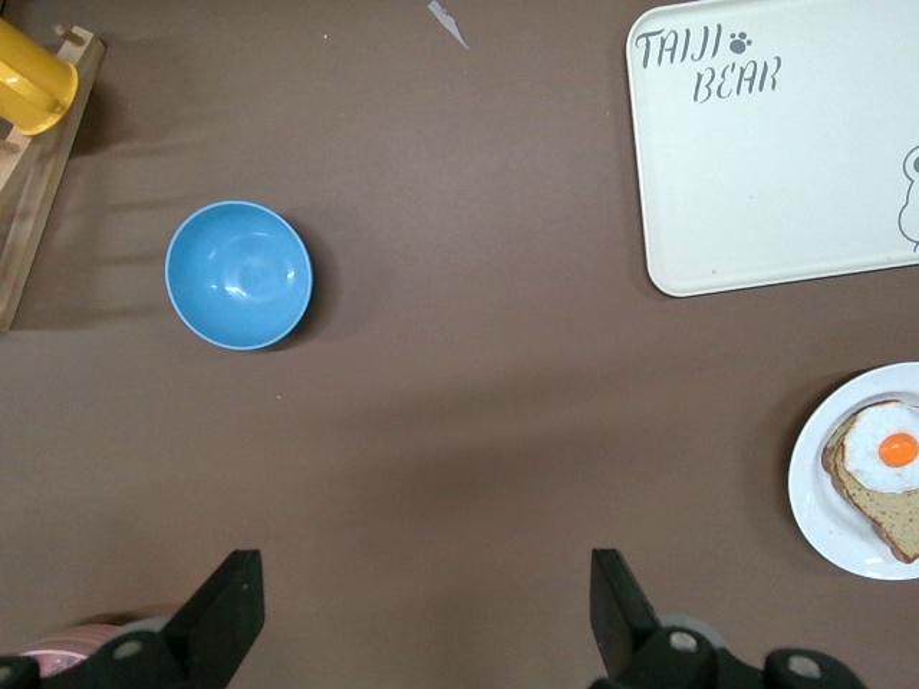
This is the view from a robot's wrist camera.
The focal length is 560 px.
I'd like to know the width of the blue bowl at (237, 264). Answer in a sentence.
Answer:
It's about 137 mm across.
